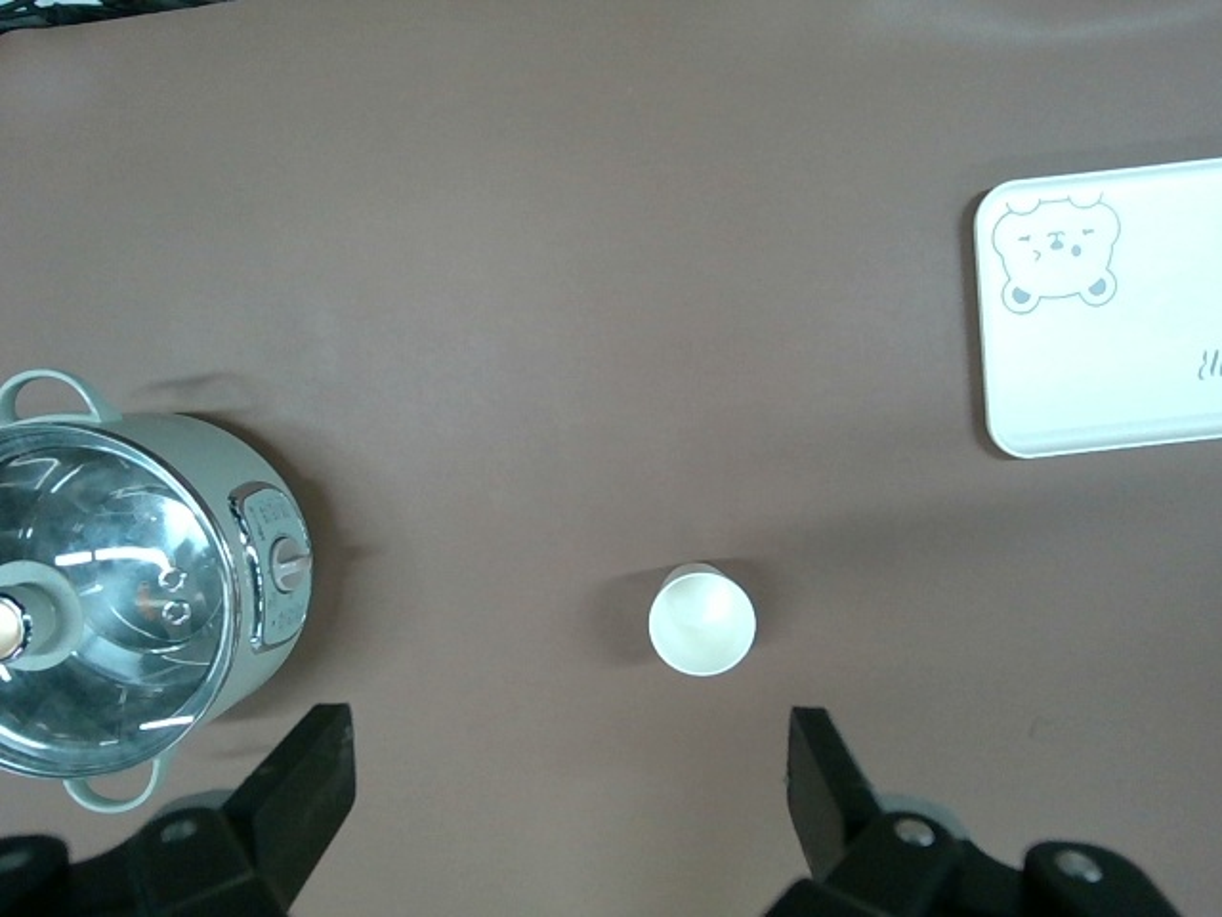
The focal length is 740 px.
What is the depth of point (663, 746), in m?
0.633
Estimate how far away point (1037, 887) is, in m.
0.092
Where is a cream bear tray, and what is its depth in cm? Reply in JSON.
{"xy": [1096, 411], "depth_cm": 60.1}
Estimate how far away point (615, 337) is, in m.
0.605
